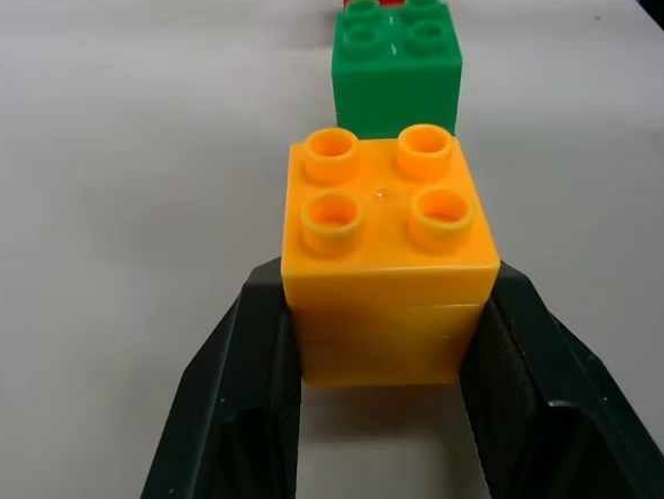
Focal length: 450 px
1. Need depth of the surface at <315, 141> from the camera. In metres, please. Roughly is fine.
0.08 metres
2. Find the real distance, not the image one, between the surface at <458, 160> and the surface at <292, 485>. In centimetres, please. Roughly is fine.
6 centimetres
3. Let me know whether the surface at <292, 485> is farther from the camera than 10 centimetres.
no
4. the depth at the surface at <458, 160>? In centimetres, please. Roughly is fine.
8 centimetres
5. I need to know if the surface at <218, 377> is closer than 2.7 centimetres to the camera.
no
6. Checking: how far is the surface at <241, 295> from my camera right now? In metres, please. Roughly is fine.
0.08 metres
